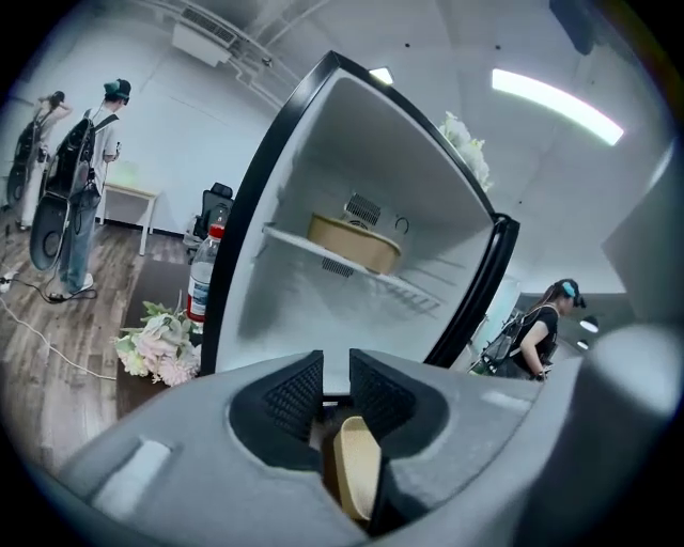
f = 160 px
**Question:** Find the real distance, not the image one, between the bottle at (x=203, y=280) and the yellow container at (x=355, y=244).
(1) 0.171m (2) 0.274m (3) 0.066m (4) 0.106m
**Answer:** 2

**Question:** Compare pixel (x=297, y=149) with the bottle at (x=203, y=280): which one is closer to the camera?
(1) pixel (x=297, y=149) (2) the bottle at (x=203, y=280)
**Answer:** 1

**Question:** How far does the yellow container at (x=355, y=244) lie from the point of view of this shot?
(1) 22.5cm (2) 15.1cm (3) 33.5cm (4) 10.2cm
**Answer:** 1

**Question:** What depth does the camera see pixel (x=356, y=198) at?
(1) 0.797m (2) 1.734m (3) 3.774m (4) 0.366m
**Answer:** 4

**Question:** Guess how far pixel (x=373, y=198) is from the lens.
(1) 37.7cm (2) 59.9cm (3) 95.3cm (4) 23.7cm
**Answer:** 1

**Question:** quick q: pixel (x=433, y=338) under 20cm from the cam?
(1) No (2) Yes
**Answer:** 1

